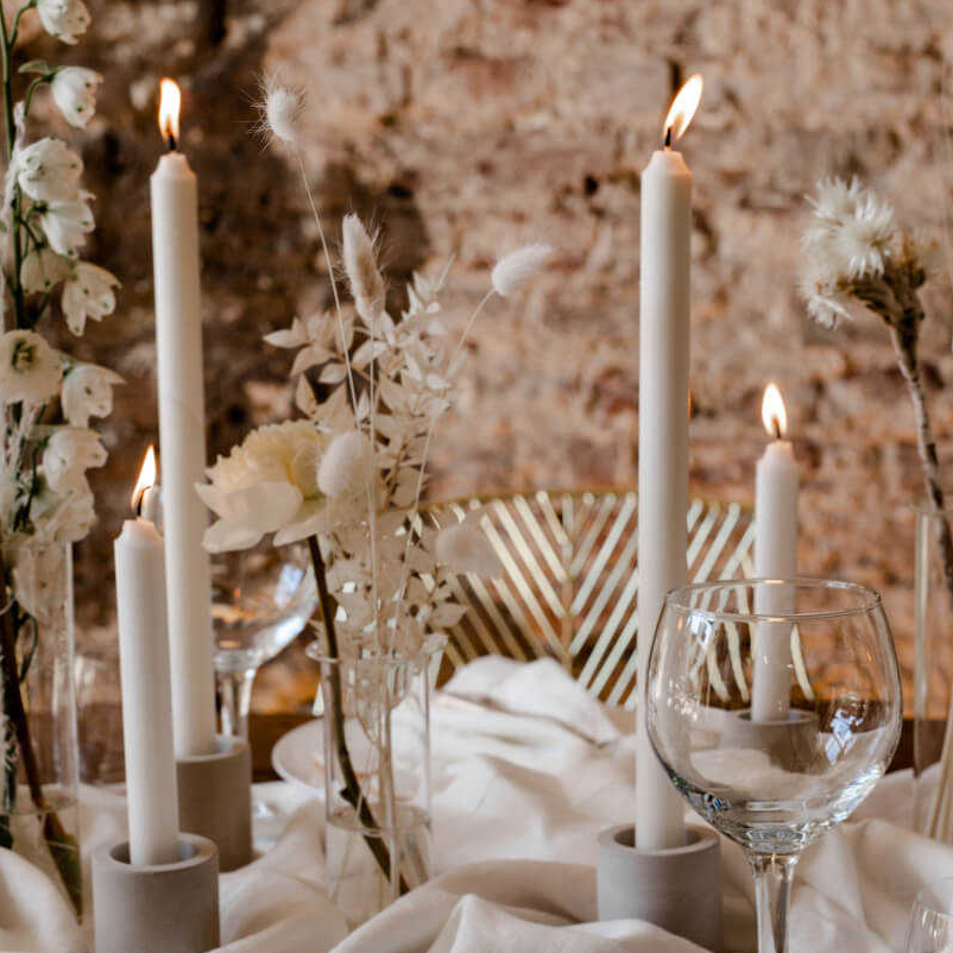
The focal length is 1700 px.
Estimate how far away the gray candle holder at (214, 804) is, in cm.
100.7
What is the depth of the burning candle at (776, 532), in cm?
93.5
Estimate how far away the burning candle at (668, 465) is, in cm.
87.1
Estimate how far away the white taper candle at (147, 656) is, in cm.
84.2
